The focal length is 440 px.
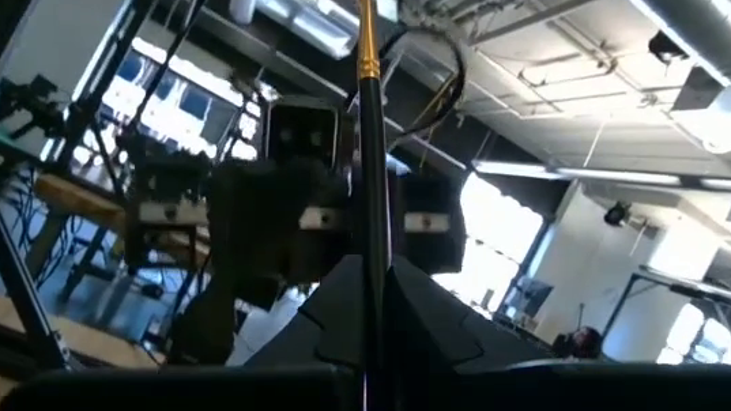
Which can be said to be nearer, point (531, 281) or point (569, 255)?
point (531, 281)

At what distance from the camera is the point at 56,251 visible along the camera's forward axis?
4.610ft

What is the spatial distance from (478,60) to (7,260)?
4.254m

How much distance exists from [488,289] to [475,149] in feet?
4.869

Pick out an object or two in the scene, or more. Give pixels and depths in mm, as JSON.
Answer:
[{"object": "upright paintbrush", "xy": [369, 138], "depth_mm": 108}]

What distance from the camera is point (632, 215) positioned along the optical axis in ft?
15.596

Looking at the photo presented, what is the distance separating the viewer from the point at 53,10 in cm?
182.7

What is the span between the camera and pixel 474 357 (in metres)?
0.062

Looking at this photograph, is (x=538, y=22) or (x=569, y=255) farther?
(x=569, y=255)

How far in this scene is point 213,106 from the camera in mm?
3626

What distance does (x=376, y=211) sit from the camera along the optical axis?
10.0 centimetres

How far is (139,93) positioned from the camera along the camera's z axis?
10.599 ft

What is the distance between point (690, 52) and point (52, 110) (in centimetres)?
287.5

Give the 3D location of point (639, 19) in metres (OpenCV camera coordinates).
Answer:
(1.752, -1.193, 2.905)

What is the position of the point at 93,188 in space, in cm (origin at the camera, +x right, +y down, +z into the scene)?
(-95.8, -6.0, 149.1)

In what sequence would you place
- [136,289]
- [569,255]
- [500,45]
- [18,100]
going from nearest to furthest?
[18,100]
[136,289]
[500,45]
[569,255]

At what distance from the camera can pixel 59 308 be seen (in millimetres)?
2183

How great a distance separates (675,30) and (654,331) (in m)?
3.025
